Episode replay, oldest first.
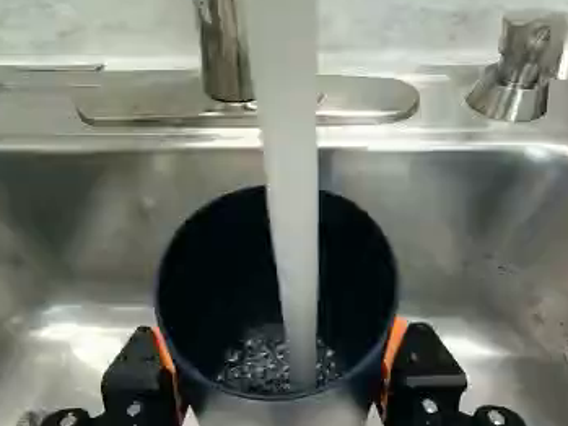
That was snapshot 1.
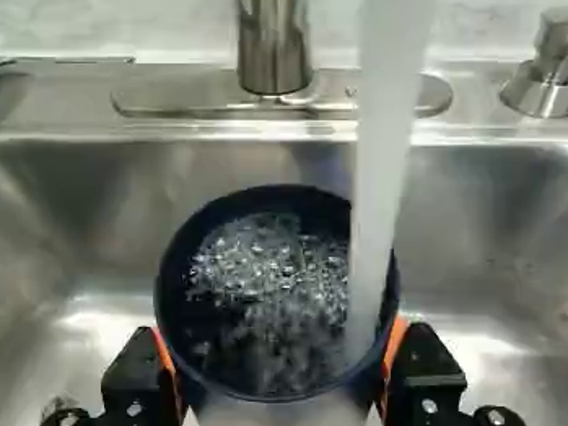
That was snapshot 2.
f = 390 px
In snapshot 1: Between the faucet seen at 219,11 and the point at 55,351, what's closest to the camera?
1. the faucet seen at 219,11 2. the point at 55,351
1
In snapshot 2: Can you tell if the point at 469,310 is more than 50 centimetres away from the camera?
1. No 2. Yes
1
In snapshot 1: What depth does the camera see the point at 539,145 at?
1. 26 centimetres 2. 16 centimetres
1
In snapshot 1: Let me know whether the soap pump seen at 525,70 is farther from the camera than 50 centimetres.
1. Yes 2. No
2
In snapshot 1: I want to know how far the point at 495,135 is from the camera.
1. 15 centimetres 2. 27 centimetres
2
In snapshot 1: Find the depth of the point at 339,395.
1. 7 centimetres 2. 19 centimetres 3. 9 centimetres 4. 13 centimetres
3
